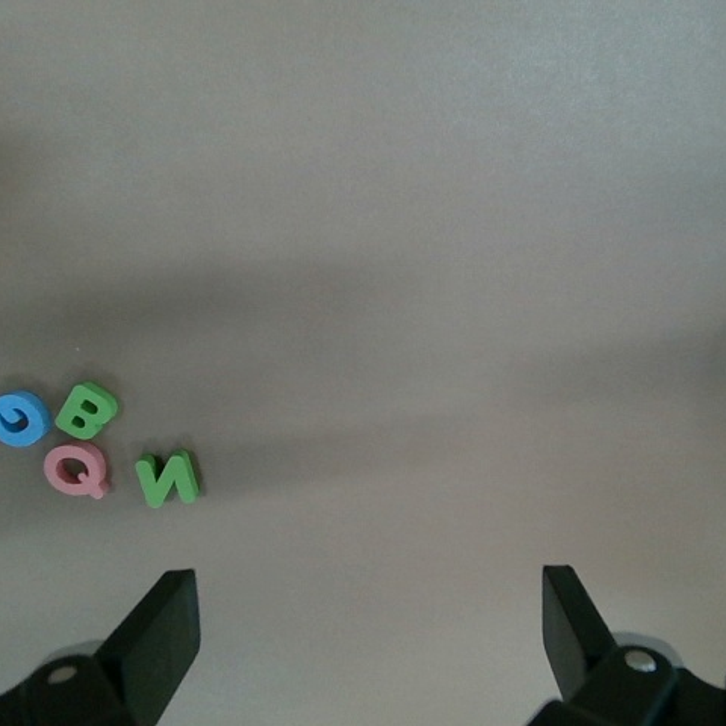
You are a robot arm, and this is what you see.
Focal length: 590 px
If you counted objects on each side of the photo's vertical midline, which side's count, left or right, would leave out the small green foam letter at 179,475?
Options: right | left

right

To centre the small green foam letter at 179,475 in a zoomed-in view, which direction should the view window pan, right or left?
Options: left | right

left

